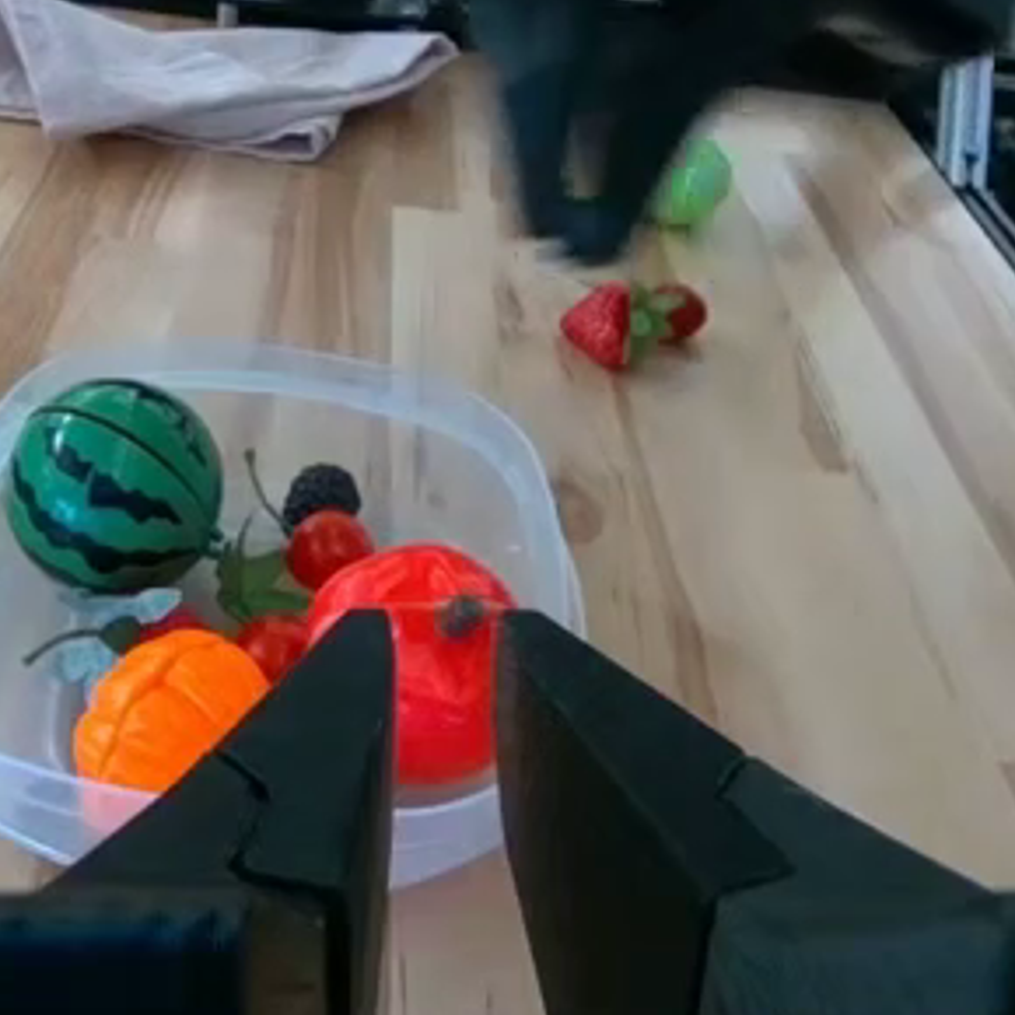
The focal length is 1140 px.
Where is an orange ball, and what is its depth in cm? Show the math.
Pixel: (166, 705)
Edges: (92, 779), (228, 642)
Size in pixels = √((228 - 92)² + (779 - 642)²) = 193 px
True size ≈ 4.5 cm
Depth = focal length × true size / size in pixels = 1140 × 4.5 / 193 = 26.6 cm
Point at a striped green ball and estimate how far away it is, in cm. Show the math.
Pixel: (110, 488)
Edges: (113, 379), (113, 593)
Size in pixels = 593 - 379 = 214 px
True size ≈ 6.1 cm
Depth = focal length × true size / size in pixels = 1140 × 6.1 / 214 = 32.5 cm
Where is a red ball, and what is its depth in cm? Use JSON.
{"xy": [421, 645], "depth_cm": 27.2}
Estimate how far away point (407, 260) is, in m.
0.519
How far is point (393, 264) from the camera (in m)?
0.515
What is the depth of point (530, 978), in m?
0.271
